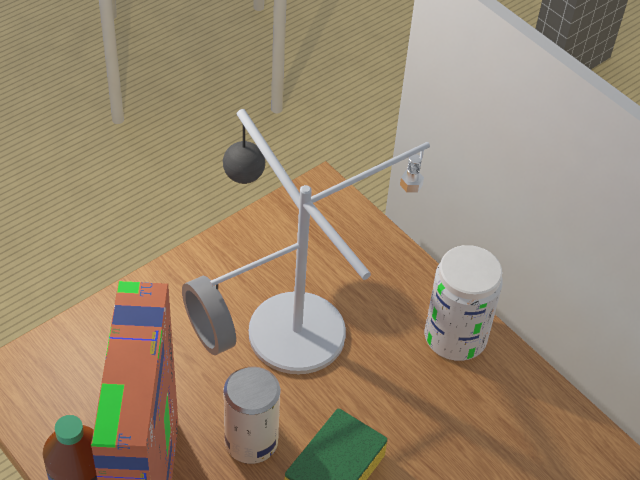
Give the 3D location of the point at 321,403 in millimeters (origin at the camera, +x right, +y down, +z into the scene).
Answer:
(2, 208, 1571)

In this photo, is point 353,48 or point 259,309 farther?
point 353,48

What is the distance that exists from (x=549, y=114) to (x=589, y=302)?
0.298m

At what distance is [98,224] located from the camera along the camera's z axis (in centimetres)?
272.8

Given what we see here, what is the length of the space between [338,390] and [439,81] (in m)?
0.496

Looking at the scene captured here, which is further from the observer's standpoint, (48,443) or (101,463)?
(48,443)

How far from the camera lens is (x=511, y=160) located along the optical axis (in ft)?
5.741

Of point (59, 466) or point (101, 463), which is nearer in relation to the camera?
point (101, 463)

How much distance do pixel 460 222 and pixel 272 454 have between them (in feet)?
1.896

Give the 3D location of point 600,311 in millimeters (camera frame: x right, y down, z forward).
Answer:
(398, 102, 1755)

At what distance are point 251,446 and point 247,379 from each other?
8.9cm

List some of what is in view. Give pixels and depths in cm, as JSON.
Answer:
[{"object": "bottle", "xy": [69, 451], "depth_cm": 134.8}]

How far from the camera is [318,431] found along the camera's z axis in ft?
4.918

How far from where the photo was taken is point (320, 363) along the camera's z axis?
1.594 metres

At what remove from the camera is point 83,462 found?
135.7cm

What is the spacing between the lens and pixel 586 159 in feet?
5.316

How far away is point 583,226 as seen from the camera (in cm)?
169.3

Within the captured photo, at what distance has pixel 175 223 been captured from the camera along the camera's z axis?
2740 millimetres
